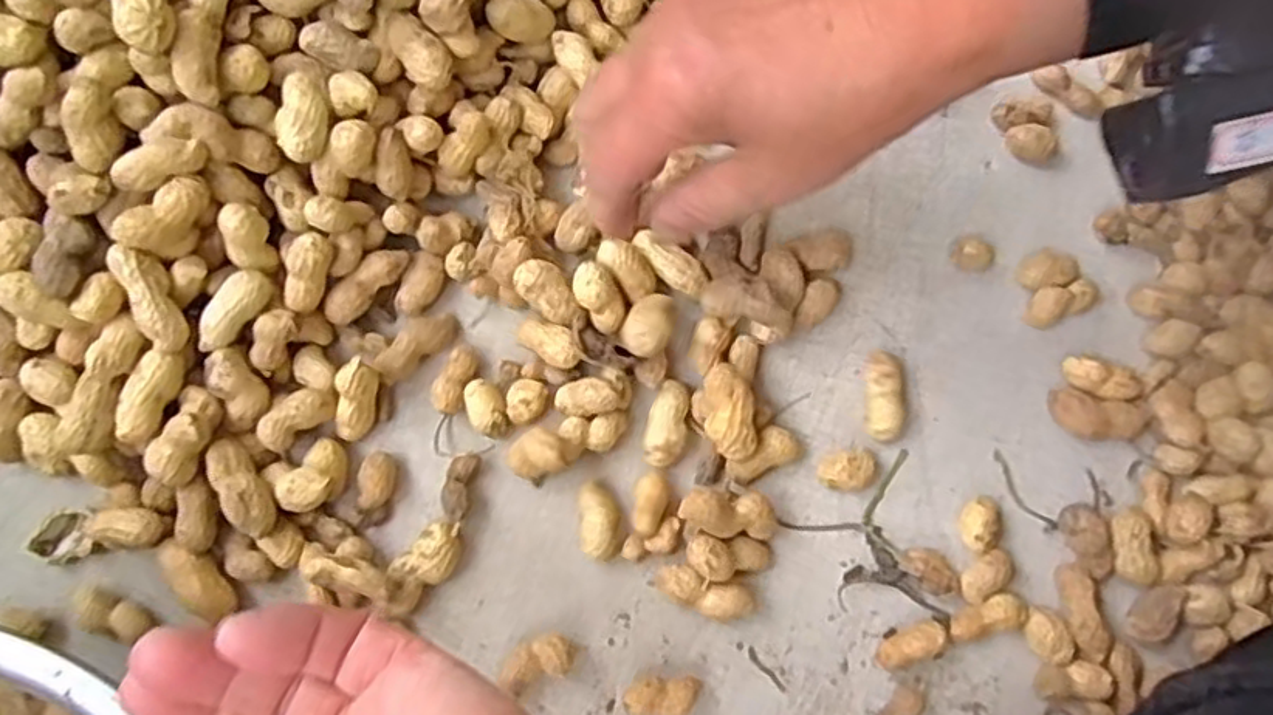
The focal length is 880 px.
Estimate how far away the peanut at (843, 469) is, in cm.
34.6
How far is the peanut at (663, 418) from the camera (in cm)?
34.9
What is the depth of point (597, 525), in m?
0.336
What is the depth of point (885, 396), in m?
0.344
